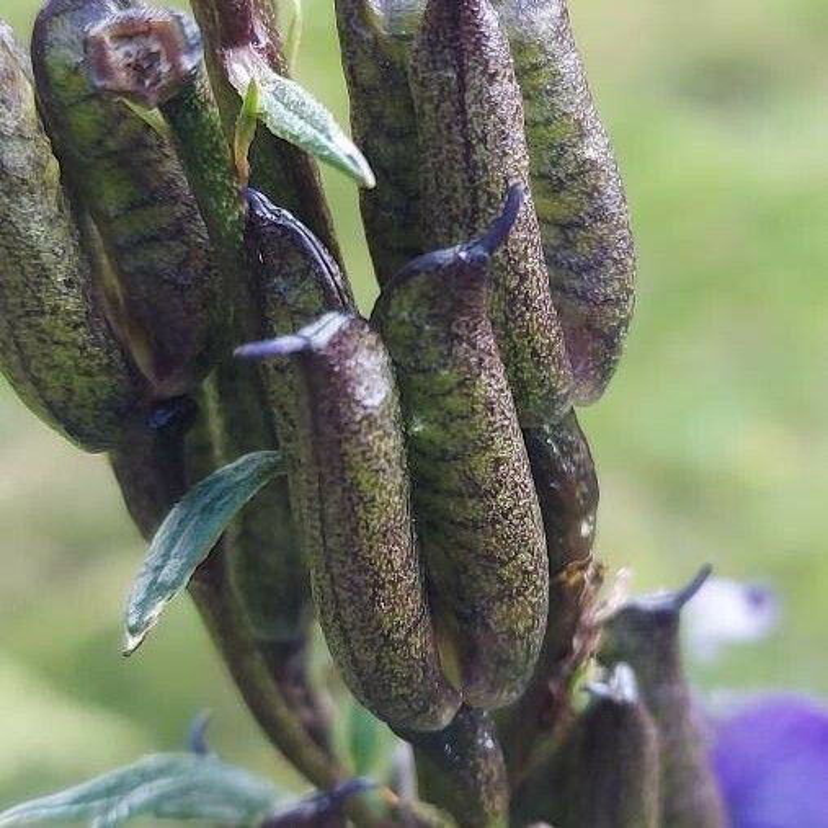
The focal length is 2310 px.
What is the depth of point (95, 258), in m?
0.089
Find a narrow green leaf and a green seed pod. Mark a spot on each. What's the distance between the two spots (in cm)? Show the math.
Narrow green leaf: at (191, 538), depth: about 8.8 cm
Green seed pod: at (469, 466), depth: about 8.4 cm
Difference across the image: about 1.1 cm
Depth difference = 8.8 - 8.4 = 0.4 cm
Straight-line distance = sqrt(difference across the image^2 + depth difference^2) = sqrt(1.1^2 + 0.4^2) = 1.2 cm
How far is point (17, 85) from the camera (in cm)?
8.4
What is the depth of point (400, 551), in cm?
8.4
